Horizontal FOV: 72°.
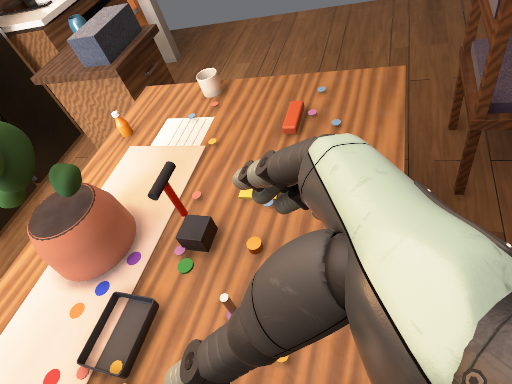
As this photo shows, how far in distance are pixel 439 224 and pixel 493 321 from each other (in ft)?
0.083

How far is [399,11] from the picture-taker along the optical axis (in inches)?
119.60

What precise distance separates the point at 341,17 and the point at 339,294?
11.893 feet

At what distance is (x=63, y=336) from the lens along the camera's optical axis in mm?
893

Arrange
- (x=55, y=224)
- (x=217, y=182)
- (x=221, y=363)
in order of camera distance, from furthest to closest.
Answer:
(x=217, y=182) → (x=55, y=224) → (x=221, y=363)

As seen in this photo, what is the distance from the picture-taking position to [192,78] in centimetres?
320.0

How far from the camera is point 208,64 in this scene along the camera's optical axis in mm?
3299

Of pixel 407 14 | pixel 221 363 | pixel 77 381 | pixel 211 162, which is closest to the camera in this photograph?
pixel 221 363

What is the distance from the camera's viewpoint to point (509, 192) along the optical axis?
1.664 metres

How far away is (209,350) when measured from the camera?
0.433 ft

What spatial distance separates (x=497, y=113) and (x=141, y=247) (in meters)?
1.401

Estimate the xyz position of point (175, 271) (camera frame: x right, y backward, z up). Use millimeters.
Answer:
(-217, -946, -215)

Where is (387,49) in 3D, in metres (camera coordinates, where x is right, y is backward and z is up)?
(1.015, -2.705, 1.100)

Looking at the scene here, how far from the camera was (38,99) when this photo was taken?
8.495 feet

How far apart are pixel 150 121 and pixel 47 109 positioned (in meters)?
1.673

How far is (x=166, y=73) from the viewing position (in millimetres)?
2448

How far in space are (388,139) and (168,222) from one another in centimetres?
71.5

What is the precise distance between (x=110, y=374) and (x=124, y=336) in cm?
9.3

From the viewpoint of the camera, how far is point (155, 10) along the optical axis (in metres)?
3.158

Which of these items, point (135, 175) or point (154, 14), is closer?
point (135, 175)

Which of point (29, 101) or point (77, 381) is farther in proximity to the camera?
point (29, 101)

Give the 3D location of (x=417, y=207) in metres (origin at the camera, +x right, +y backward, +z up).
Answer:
(0.042, -0.091, -0.004)
